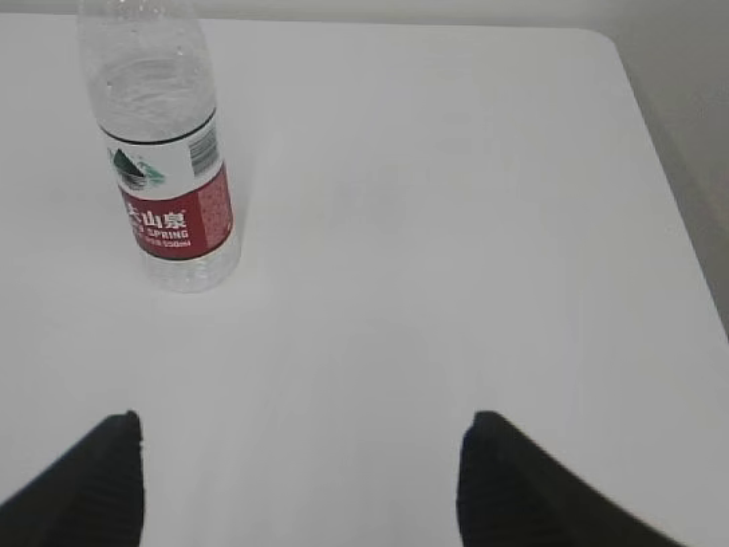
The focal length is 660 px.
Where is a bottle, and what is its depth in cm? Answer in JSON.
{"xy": [144, 50], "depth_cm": 30.5}
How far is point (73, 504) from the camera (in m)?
0.09
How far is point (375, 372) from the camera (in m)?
0.39
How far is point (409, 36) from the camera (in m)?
0.60
